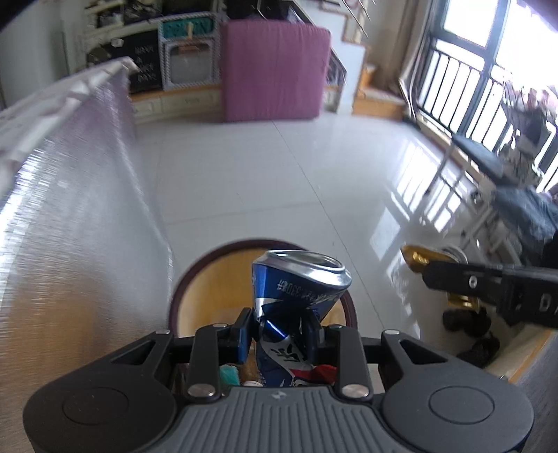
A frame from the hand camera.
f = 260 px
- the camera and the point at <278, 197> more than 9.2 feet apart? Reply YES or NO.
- NO.
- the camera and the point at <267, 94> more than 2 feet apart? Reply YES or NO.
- YES.
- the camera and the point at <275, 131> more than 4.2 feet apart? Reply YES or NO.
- YES.
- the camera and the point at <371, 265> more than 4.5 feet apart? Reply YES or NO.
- NO.
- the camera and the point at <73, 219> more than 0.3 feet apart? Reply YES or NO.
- YES.
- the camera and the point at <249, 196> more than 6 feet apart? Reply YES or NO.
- NO.
